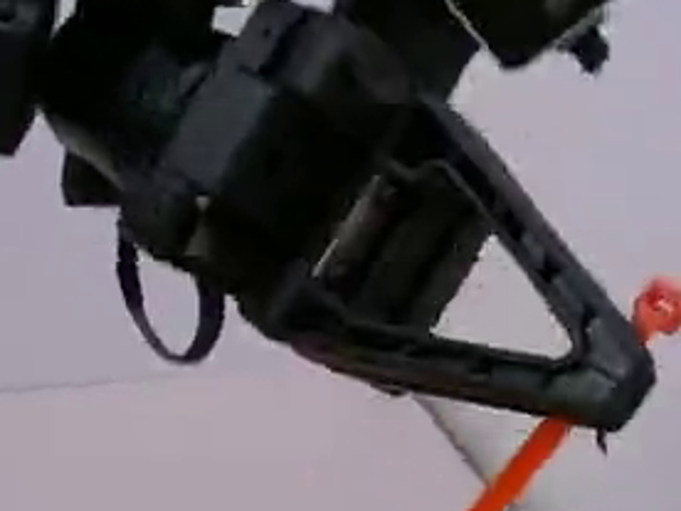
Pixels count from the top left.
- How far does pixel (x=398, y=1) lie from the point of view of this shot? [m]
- 0.237m
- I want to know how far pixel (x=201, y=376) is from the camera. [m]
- 0.937m
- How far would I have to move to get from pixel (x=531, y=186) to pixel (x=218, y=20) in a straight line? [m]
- 0.497m
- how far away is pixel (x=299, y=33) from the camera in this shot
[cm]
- 21.0cm
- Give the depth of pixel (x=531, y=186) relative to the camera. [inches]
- 29.9in
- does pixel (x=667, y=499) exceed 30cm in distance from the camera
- yes
